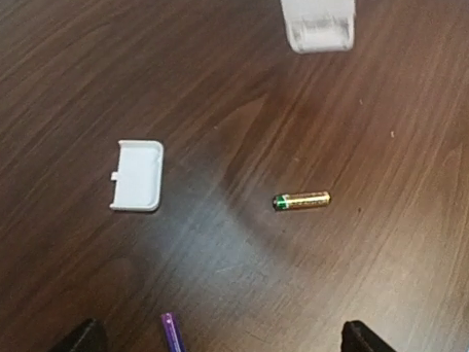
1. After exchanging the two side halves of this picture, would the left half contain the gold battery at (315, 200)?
yes
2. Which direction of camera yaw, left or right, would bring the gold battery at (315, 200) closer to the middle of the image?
right
